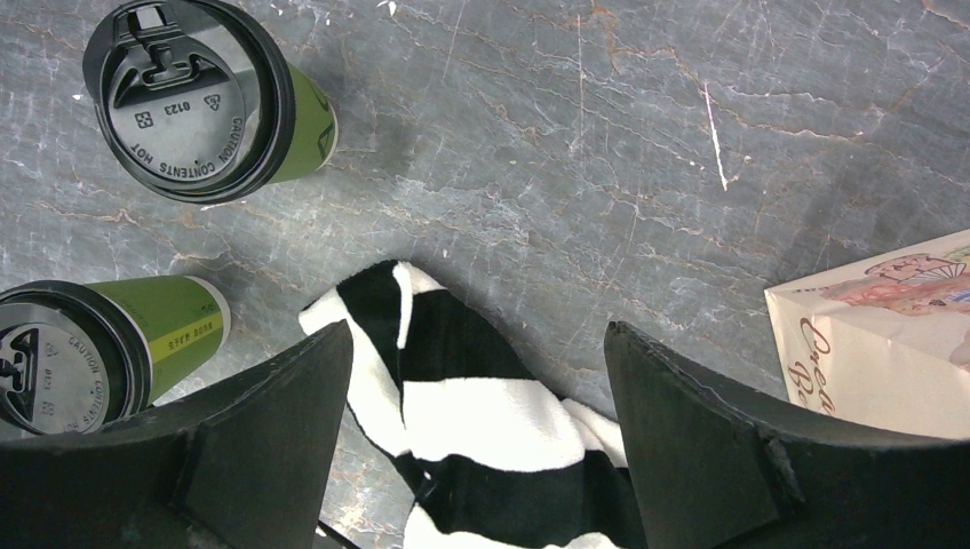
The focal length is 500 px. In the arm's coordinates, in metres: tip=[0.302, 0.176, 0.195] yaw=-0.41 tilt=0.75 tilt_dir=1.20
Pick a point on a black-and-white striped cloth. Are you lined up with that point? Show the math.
Black-and-white striped cloth: pixel (458, 458)
Going straight down, the gripper lands at: (491, 262)
Offset right in the image ≈ -0.019 m
Offset up in the image ≈ -0.122 m
Image right, in the arm's axes = (cos(yaw), sin(yaw)) = (cos(-0.41), sin(-0.41)) = (0.917, -0.399)
Image up, in the arm's axes = (-sin(yaw), cos(yaw)) = (0.399, 0.917)
Move = offset right × image right + offset up × image up = -0.019 × (0.917, -0.399) + (-0.122) × (0.399, 0.917) = (-0.066, -0.104) m
Goal = tip + move = (0.302, 0.176) + (-0.066, -0.104) = (0.236, 0.072) m
Distance to move = √((-0.066)² + (-0.104)²) = 0.123 m
Lined up (within 0.02 m)? 0.123 ≥ 0.02, so no
